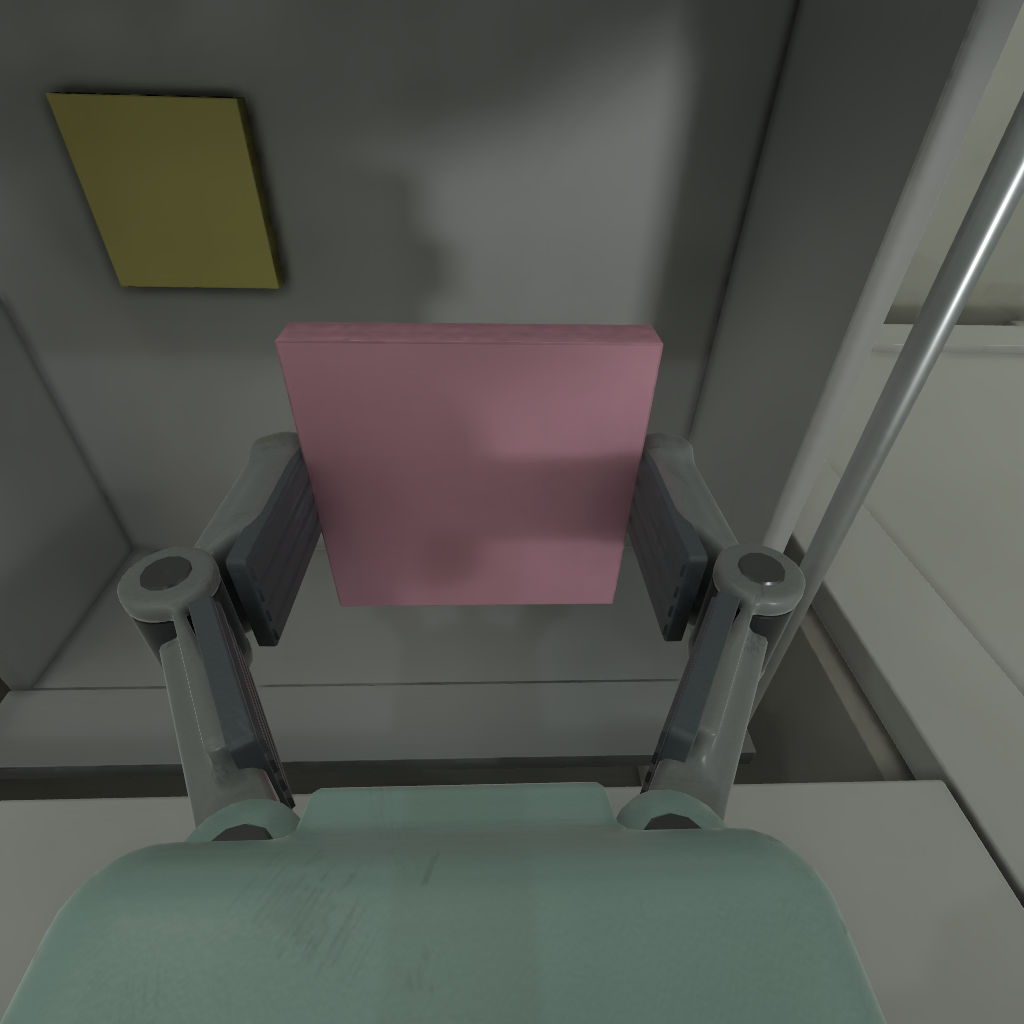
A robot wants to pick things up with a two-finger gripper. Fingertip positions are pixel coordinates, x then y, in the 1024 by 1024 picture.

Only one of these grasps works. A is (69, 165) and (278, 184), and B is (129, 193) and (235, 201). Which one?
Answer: A

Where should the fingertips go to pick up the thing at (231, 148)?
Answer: [[81, 196], [281, 198]]

